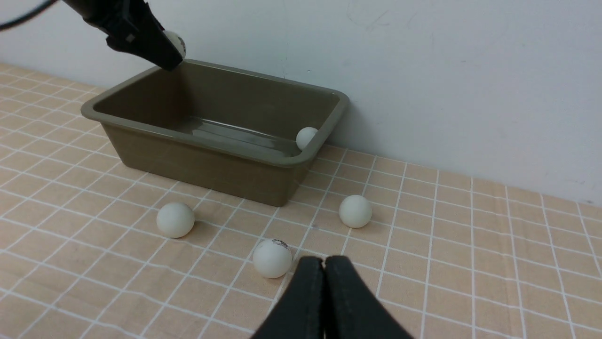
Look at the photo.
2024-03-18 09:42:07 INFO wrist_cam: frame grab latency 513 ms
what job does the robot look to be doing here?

putting white balls in a container

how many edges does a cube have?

12 edges

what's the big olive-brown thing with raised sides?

an open tray or bin

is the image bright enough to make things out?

Yes, it's bright and evenly lit.

Depth to the spot at pixel (510, 31), please. [centimeters] A rough figure will do. Reply in plain English.

The range from the camera to the spot at pixel (510, 31) is 52 cm.

Which sits closer to the camera, the spot at pixel (272, 258) or the spot at pixel (438, 45), in this frame? Reply in plain English.

Of the spot at pixel (272, 258) and the spot at pixel (438, 45), the one in front from the camera's view is the spot at pixel (272, 258).

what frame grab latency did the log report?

The log reported a latency of 513 ms.

